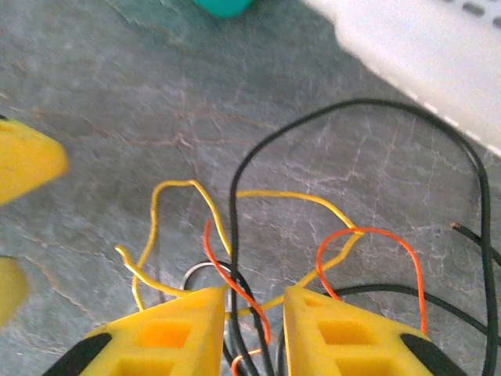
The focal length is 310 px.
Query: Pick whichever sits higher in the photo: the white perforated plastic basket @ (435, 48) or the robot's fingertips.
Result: the white perforated plastic basket @ (435, 48)
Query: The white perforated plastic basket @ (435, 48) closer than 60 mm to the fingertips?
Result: no
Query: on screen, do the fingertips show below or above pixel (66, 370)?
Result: above
